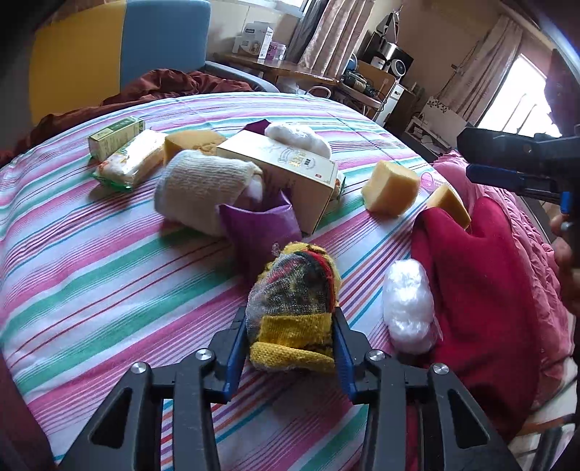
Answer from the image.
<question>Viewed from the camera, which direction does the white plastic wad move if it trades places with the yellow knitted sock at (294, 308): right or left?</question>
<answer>left</answer>
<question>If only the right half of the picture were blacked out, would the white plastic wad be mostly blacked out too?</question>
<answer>yes</answer>
